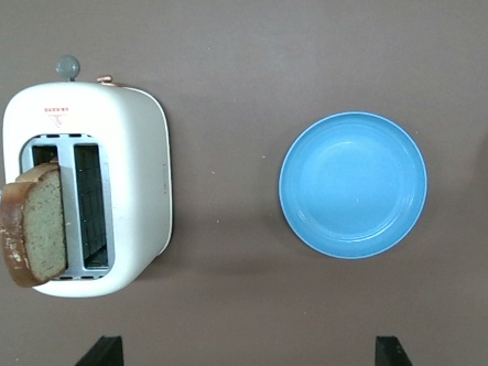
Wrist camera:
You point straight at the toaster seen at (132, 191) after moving 13.8 cm left and 3.0 cm up.
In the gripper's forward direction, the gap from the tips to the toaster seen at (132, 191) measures 27.4 cm.
